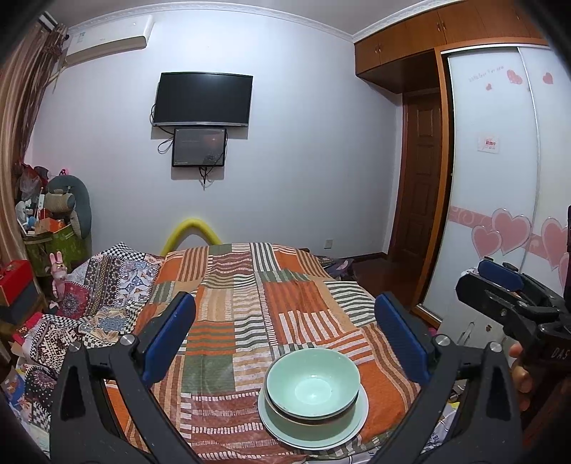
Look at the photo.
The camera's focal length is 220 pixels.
[request] Which one is more in the foreground, the spot at pixel (288, 159) or the point located at (250, 307)?
[reply] The point located at (250, 307)
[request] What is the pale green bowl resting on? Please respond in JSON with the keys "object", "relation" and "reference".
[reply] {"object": "pale green bowl", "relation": "on", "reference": "stacked plates"}
[request] I want to know how far the smaller screen located at (199, 147) is from the camera.
[reply] 1.42 meters
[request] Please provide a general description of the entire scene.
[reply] The photo shows an indoor room with pale walls, a wide surface covered by a patterned patchwork fabric, and dishes resting in the foreground between dark gripper fingers with blue pads. Two dark screens and a white air conditioner are mounted on the walls, while a brown curtain and assorted items occupy the left side. On the right are a dark wooden door, brown upper cabinets and pale panels decorated with pink hearts.
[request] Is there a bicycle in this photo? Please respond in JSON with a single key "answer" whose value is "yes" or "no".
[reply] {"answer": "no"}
[request] The dark television located at (203, 99) and the spot at pixel (398, 107): which of them is farther from the lens?
[reply] The spot at pixel (398, 107)
